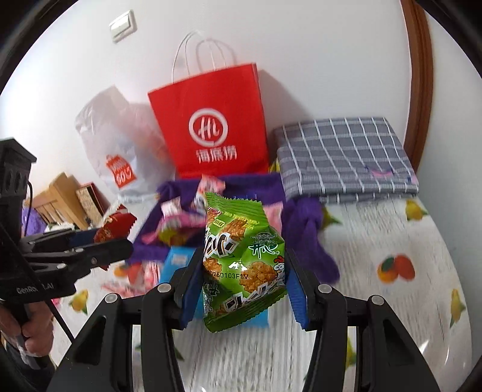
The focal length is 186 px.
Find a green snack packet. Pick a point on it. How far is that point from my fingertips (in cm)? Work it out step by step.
Where the fingertips would meet: at (246, 256), depth ≈ 12.9 cm
Green snack packet: at (241, 259), depth ≈ 9.4 cm
Ahead = object depth - fingertip depth = 9.4 - 12.9 = -3.5 cm
Right of the fingertips ≈ -0.3 cm
Down from the fingertips ≈ -0.8 cm
Straight-line distance = √(ahead² + right² + down²) = √((-3.5)² + (-0.3)² + (-0.8)²) = 3.6 cm
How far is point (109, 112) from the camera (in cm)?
30.2
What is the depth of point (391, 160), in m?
0.345
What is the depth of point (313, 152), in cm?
39.2
